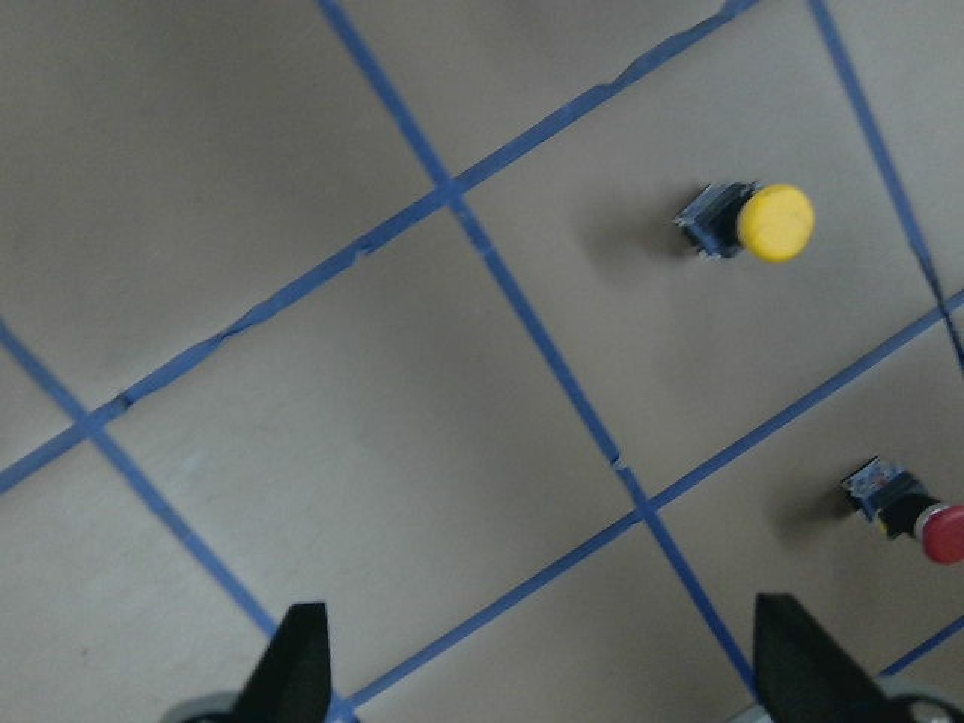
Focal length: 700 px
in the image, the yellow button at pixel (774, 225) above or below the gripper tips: above
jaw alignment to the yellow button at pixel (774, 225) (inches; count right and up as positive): [+5.1, +4.3]
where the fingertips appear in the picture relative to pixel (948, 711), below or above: above
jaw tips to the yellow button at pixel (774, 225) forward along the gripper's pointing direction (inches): 7.5
